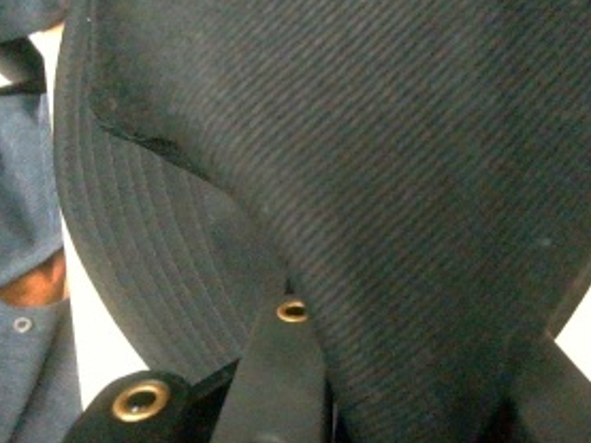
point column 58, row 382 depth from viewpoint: 17.0 in
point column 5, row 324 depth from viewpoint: 15.7 in
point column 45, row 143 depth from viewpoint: 18.1 in
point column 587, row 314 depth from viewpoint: 14.8 in
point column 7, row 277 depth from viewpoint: 16.2 in
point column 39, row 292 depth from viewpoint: 16.8 in
